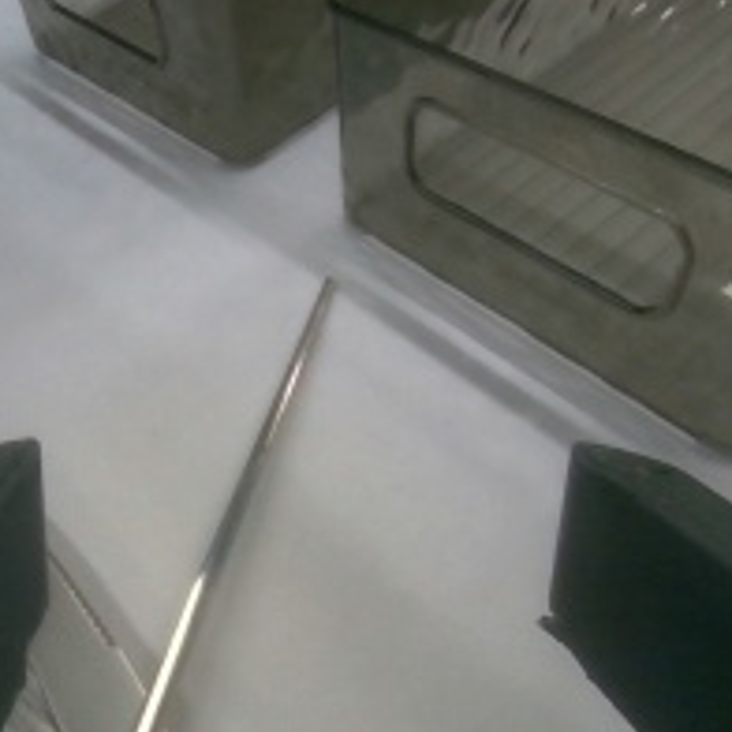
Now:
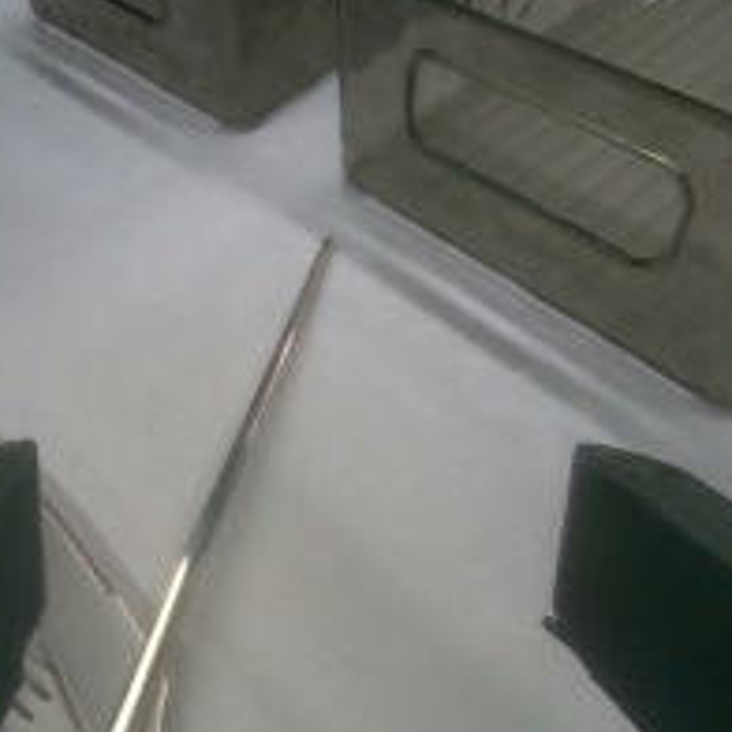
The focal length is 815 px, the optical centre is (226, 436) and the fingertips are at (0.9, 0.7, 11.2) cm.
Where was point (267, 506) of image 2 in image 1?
[269, 550]
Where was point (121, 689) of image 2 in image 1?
out of view
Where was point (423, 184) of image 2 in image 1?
[423, 224]
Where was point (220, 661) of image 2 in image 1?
[222, 714]
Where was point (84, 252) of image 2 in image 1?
[86, 291]
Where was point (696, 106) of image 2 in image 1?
[691, 161]
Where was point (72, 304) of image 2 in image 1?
[74, 344]
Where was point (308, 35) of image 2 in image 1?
[308, 72]
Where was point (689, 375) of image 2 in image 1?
[691, 420]
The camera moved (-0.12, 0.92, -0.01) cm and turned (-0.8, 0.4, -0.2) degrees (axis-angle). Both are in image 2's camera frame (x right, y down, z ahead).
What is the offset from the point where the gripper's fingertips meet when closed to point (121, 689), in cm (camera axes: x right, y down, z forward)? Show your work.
Match in image 1: out of view, so can't triangulate
Depth ≈ 18.1 cm
Right of the camera = (x - centre x) × depth / focal length = (121 - 226) × 18.1 / 815 = -2.3 cm
Down from the camera = (y - centre y) × depth / focal length = (689 - 436) × 18.1 / 815 = 5.6 cm
Offset = (right, down, depth) - fingertips = (-2.3, 5.6, 18.1) - (0.9, 0.7, 11.2) = (-3.2, 4.9, 6.9) cm
Between the fingers? no
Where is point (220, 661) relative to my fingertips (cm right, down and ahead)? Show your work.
Match in image 1: (222, 714)
Lens distortion: small
Corrected for the turn = (222, 714) rotated by (0.8, -0.4, 0.2) degrees = (215, 701)
Disparity in y = 701 - 661 = 40 px
Pixels from centre = 701 - 436 = 265 px
Depth = (focal length × move down - pixels from centre × move ahead) / disparity = (815 × 0.92 - 265 × (-0.01)) / 40 = (749.8 - (-2.65)) / 40 = 752.45 / 40 = 18.8 cm
Right of the camera = (x - centre x) × depth / focal length = (220 - 226) × 18.8 / 815 = -0.1 cm
Down from the camera = (y - centre y) × depth / focal length = (661 - 436) × 18.8 / 815 = 5.2 cm
Offset = (right, down, depth) - fingertips = (-0.1, 5.2, 18.8) - (0.9, 0.7, 11.2) = (-1.0, 4.5, 7.6) cm
Between the fingers? no
